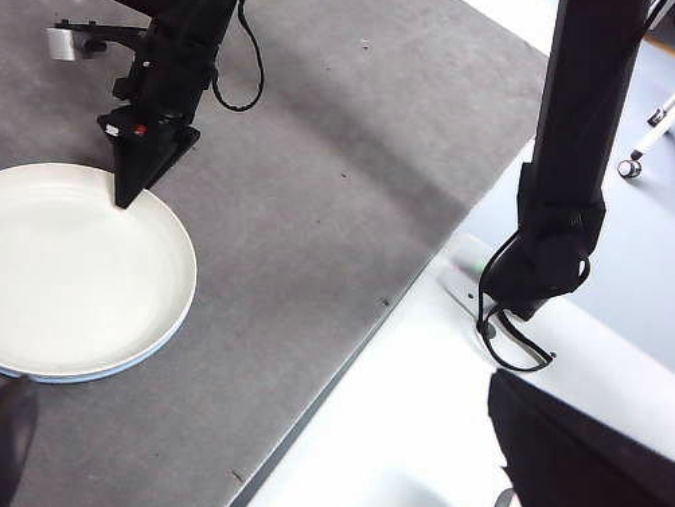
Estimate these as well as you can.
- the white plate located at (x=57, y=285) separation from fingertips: 404 mm
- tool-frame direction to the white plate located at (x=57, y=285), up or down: down
